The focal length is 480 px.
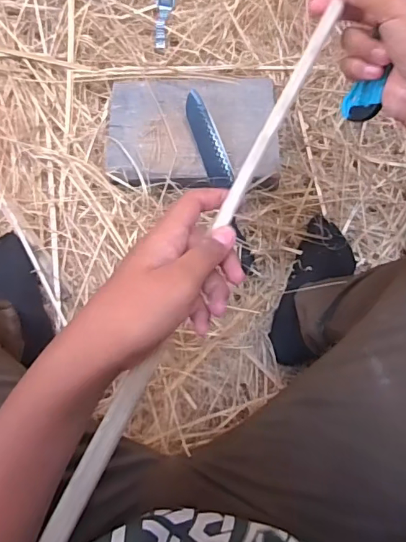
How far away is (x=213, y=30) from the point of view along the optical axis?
80.6cm

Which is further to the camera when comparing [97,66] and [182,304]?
[97,66]

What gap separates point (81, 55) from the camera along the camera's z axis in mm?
816

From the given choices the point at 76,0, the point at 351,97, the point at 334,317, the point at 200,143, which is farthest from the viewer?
the point at 76,0

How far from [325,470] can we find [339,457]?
15 millimetres

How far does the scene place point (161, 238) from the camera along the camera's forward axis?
0.325m

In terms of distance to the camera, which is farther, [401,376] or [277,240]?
[277,240]

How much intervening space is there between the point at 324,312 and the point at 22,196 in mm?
523

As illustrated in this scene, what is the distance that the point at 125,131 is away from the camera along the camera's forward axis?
74.7cm

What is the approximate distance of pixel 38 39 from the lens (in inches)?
32.92

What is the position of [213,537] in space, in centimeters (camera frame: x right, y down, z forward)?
(0.7, 17.8, 36.5)

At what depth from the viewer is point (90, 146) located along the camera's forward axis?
804 mm

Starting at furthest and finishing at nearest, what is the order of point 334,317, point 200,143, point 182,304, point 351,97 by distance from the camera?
point 200,143
point 334,317
point 351,97
point 182,304

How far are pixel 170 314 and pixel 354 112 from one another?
0.223 m

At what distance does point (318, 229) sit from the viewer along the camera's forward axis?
2.597 feet

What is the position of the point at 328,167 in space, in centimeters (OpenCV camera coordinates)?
(22.2, -18.6, 82.2)

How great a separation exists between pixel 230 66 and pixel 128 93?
191 mm

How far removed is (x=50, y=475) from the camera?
1.097 feet

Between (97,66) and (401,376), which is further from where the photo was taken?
(97,66)

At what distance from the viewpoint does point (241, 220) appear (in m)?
0.750

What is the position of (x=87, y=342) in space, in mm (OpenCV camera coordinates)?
(-70, 40, 299)

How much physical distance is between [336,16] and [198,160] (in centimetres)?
40.8

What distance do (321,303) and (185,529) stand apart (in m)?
0.347
